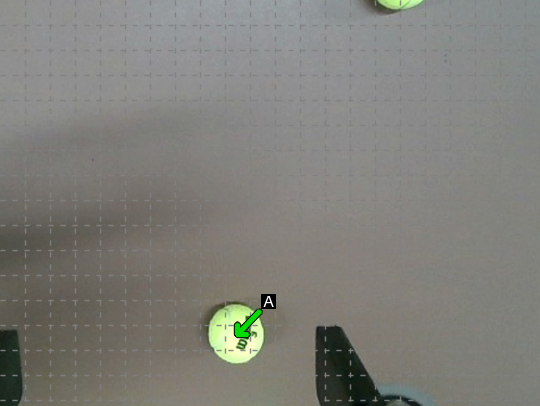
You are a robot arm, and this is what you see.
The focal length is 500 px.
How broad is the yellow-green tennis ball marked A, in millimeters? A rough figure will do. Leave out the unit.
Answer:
69
